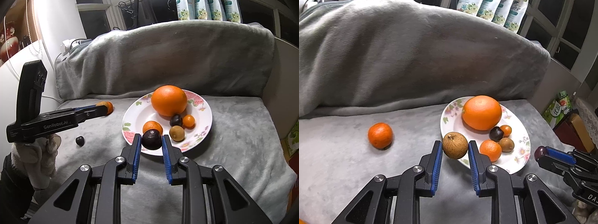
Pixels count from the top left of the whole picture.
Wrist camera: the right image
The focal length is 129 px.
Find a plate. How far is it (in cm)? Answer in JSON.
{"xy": [451, 116], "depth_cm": 23.1}
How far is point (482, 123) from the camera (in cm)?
21.8
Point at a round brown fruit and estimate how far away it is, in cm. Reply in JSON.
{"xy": [455, 145], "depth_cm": 11.4}
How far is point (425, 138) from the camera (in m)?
0.208
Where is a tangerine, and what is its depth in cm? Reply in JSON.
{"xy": [380, 135], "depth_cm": 15.7}
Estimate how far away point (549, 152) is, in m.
0.138
